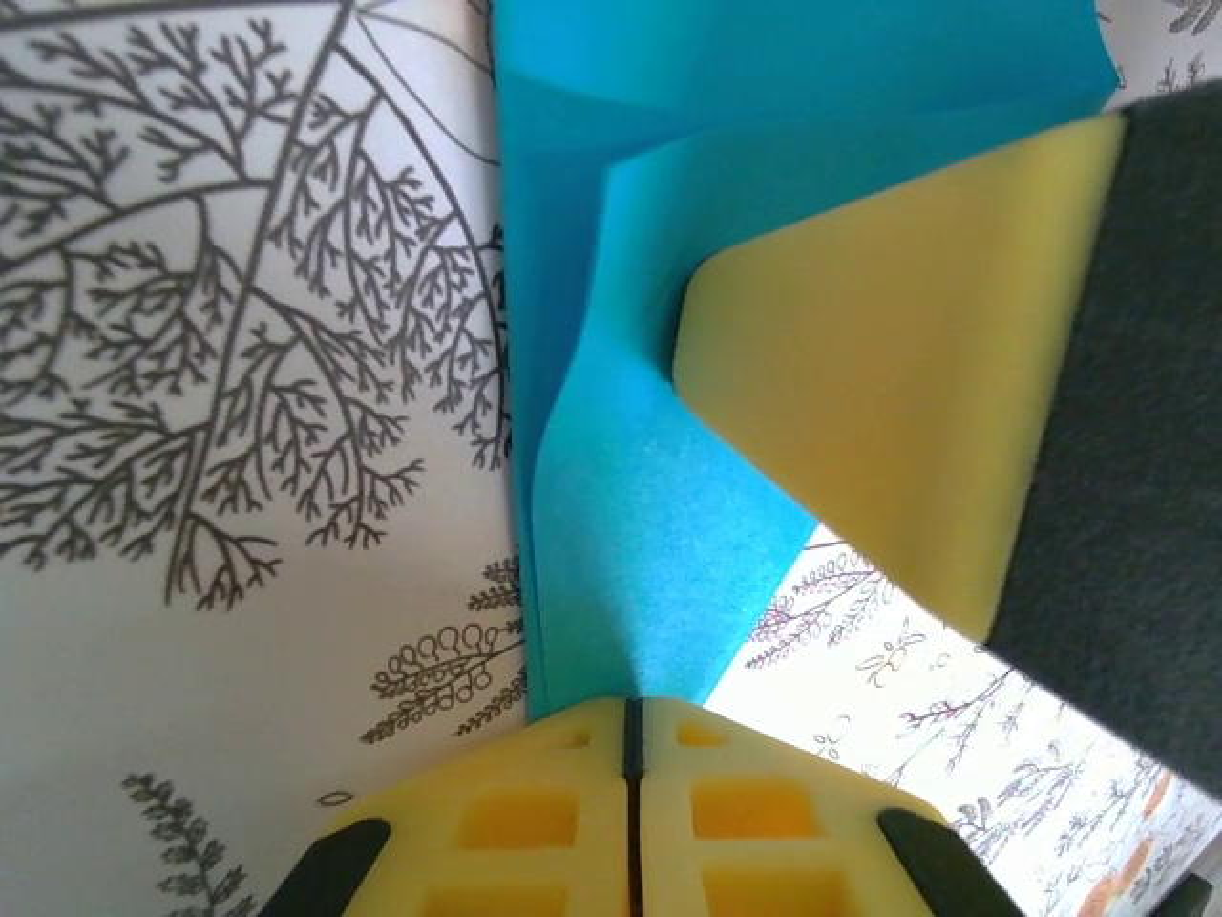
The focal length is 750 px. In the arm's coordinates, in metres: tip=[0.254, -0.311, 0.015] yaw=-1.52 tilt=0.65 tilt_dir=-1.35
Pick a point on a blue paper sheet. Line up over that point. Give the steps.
Blue paper sheet: at (676, 128)
Going straight down, the gripper lands at: (623, 724)
Gap right in the picture ≈ 0.007 m
Gap up in the picture ≈ 0.071 m
Picture right, in the arm's axes = (cos(yaw), sin(yaw)) = (cos(-1.52), sin(-1.52)) = (0.051, -0.999)
Picture up, in the arm's axes = (-sin(yaw), cos(yaw)) = (0.999, 0.051)
Move = gap right · picture right + gap up · picture up = 0.007 · (0.051, -0.999) + 0.071 · (0.999, 0.051) = (0.071, -0.003) m
Target = tip + move = (0.254, -0.311) + (0.071, -0.003) = (0.325, -0.314) m
Length of the move = √(0.071² + (-0.003)²) = 0.071 m
Lined up to begin with (within 0.02 m)? 0.071 ≥ 0.02, so no
